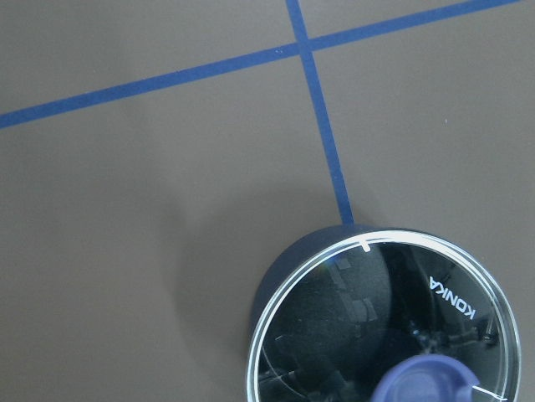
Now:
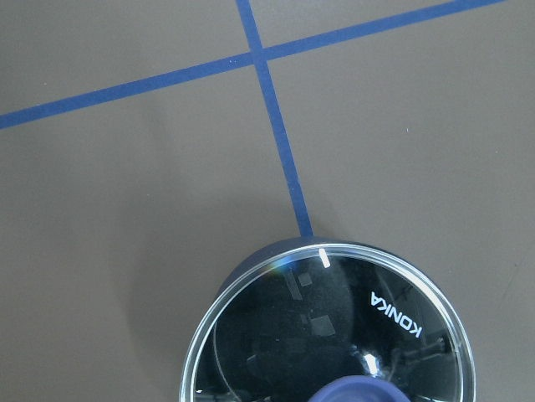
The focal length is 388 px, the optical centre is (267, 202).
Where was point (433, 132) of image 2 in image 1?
[470, 124]
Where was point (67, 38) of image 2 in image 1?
[116, 26]
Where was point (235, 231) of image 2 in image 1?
[279, 218]
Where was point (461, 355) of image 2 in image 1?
[508, 337]
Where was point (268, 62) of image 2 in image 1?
[314, 52]
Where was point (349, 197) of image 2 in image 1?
[389, 186]
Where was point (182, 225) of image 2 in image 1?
[229, 212]
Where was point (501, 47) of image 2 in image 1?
out of view
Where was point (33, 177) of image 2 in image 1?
[82, 165]
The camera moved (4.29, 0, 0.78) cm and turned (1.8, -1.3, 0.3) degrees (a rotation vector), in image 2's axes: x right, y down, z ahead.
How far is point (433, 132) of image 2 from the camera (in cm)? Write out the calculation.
Same point in image 1: (470, 124)
Lens distortion: small
Corrected for the turn = (470, 124) rotated by (-1.8, 1.3, -0.3) degrees = (480, 135)
Shift in x = 480 - 433 = 47 px
Pixels from centre = 480 - 267 = 213 px
Depth = (focal length · move right - pixels from centre · move ahead) / shift = (388 · 4.29 - 213 · 0.78) / 47 = (1664.52 - 166.14) / 47 = 1498.38 / 47 = 31.9 cm
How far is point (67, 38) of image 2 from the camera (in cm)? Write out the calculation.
Same point in image 1: (116, 26)
Lens distortion: small
Corrected for the turn = (116, 26) rotated by (-1.8, 1.3, -0.3) degrees = (127, 43)
Shift in x = 127 - 67 = 60 px
Pixels from centre = 127 - 267 = -140 px
Depth = (focal length · move right - pixels from centre · move ahead) / shift = (388 · 4.29 - (-140) · 0.78) / 60 = (1664.52 - (-109.2)) / 60 = 1773.72 / 60 = 29.6 cm
